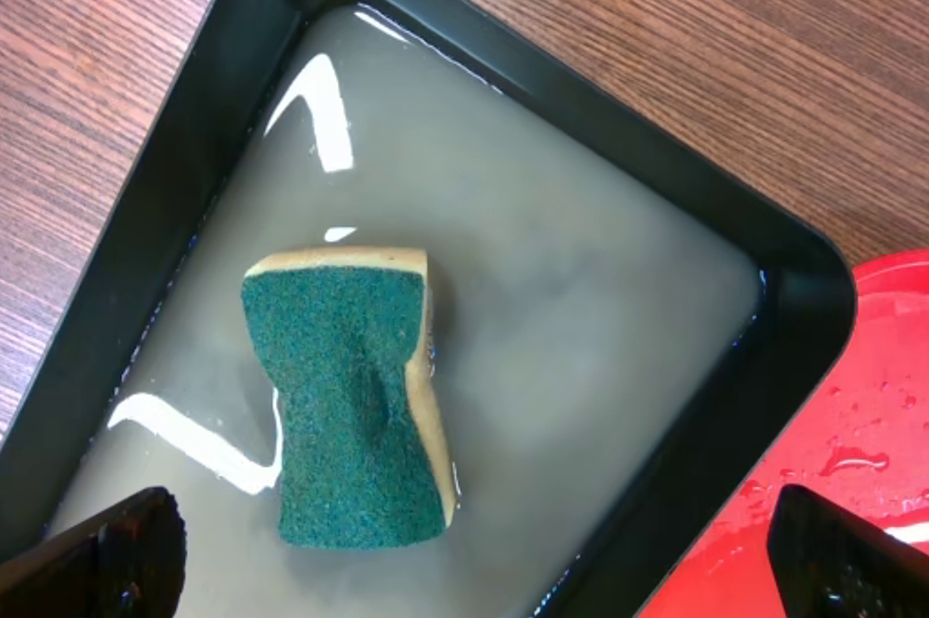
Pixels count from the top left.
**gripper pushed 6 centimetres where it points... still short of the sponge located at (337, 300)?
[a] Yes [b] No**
a

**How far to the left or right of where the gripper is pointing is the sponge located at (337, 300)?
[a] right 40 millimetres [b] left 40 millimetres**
b

